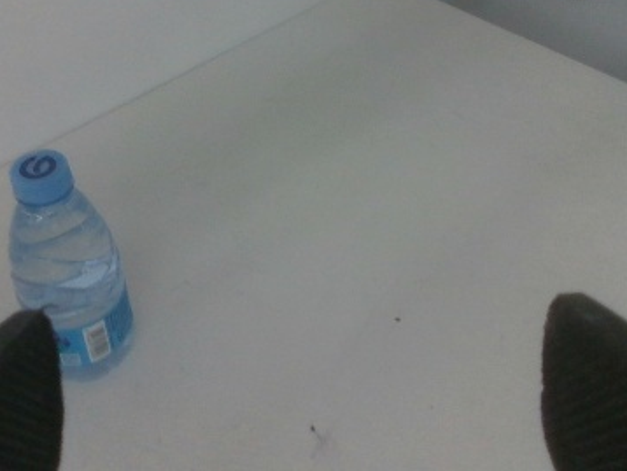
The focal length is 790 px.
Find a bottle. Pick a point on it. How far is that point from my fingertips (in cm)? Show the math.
Where the fingertips would meet: pixel (303, 363), depth ≈ 11.9 cm
Bottle: pixel (69, 279), depth ≈ 45.6 cm
Ahead = object depth - fingertip depth = 45.6 - 11.9 = 33.7 cm
Right of the fingertips ≈ -12.3 cm
Down from the fingertips ≈ 4.0 cm
Distance = √(ahead² + right² + down²) = √(33.7² + (-12.3)² + 4.0²) = 36.1 cm
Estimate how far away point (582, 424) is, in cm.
10.6
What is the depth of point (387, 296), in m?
0.566
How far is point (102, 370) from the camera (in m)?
0.513
